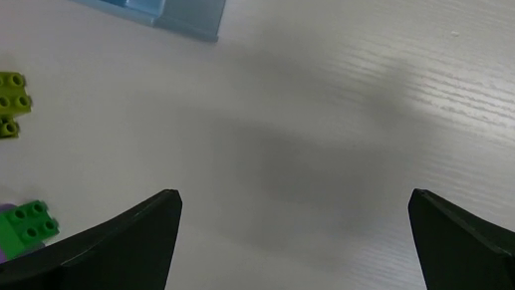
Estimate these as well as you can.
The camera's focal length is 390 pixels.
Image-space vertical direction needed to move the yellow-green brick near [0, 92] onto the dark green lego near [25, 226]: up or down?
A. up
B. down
B.
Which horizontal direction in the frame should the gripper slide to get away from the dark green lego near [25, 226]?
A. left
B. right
B.
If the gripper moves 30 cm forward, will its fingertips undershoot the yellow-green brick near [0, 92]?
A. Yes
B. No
B.
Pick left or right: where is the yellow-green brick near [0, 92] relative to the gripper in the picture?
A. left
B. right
A.
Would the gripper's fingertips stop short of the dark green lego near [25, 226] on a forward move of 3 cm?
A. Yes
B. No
A.
